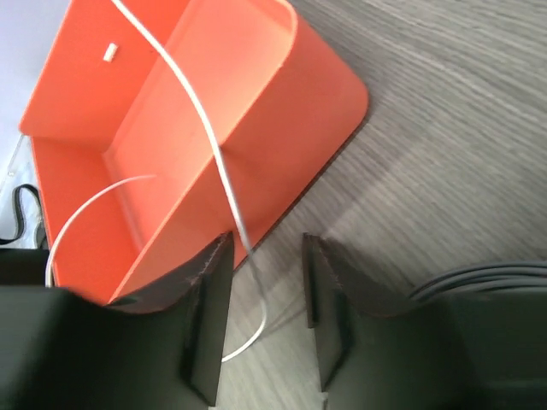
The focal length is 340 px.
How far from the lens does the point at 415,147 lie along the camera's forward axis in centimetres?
13.0

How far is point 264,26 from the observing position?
195 millimetres

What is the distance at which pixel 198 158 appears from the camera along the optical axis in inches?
8.47

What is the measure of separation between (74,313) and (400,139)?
127 millimetres

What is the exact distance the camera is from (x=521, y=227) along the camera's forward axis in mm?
105

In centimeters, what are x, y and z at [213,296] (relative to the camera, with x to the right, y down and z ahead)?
(-1.8, 2.7, 9.9)

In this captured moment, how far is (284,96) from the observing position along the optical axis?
0.109 metres

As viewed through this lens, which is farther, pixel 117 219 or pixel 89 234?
pixel 117 219

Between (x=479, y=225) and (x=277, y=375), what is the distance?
108mm

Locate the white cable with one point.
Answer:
(217, 155)

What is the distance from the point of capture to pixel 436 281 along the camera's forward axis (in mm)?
117

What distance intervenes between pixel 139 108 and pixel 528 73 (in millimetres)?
260

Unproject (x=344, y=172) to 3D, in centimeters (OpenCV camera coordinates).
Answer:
(3.1, -1.4, 14.8)

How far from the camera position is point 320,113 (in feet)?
0.405

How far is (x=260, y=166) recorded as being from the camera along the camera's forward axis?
0.128 metres

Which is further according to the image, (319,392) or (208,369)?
(319,392)

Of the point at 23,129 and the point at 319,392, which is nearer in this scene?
the point at 319,392

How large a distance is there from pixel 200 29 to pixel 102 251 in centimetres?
16.8

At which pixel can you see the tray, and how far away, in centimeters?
[94, 95], 26.4 centimeters
